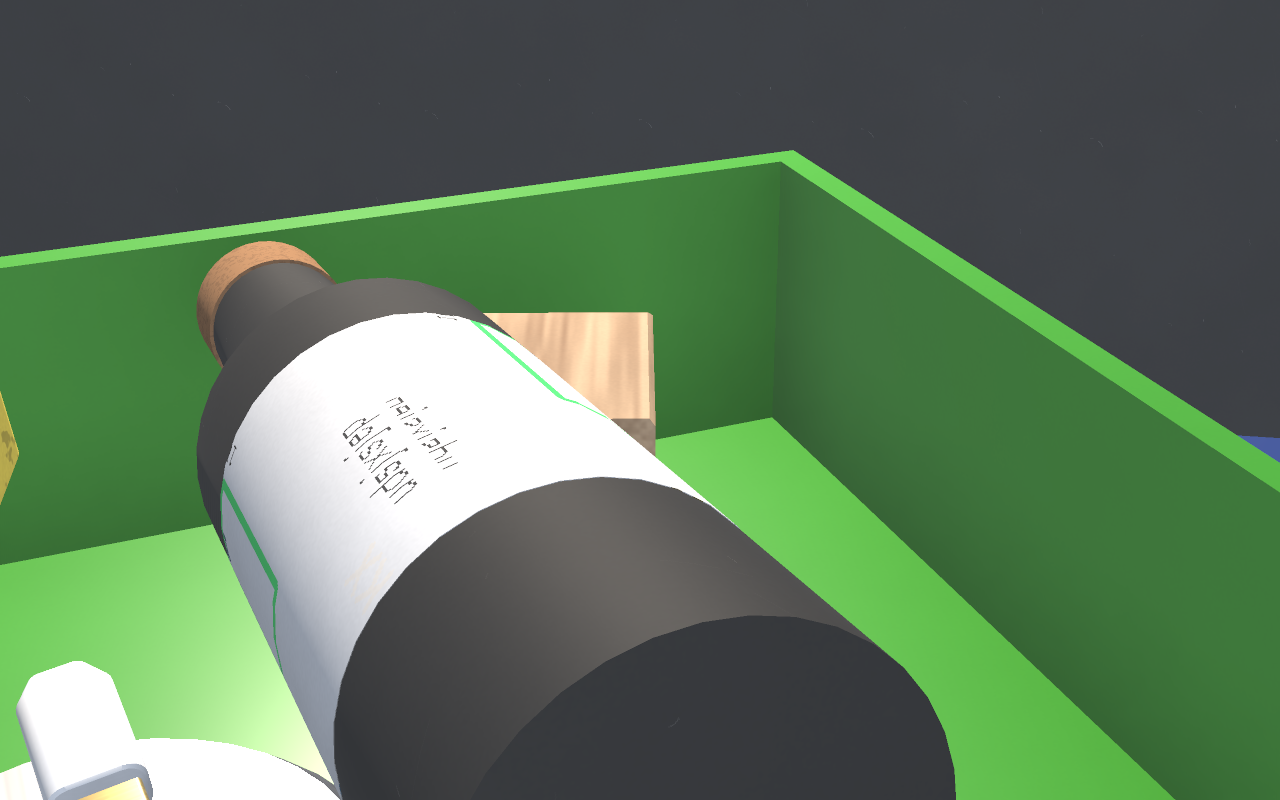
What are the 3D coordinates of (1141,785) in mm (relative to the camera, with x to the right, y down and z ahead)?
(95, 73, 329)

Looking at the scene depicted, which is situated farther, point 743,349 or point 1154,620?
point 743,349

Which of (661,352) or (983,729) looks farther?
(661,352)

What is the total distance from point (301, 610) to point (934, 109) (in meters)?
0.507

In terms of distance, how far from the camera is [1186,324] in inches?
27.70

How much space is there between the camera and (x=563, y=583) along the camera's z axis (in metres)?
0.182

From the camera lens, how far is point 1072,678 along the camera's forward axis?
0.351m

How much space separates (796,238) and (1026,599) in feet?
0.385

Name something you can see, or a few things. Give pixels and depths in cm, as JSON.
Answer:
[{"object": "bottle", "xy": [513, 572], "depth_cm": 18.7}]

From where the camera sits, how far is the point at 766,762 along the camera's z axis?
0.585 feet

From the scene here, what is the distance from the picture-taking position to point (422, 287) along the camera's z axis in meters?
0.290

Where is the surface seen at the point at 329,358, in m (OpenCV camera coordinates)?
(-0.046, -0.006, 0.259)

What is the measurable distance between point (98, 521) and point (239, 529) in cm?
16.6

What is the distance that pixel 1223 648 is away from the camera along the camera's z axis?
304 mm

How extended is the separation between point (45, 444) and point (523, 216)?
12.2 cm

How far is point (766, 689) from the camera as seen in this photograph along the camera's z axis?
0.176m

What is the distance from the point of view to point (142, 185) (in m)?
0.746

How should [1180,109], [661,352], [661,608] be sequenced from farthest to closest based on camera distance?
[1180,109], [661,352], [661,608]
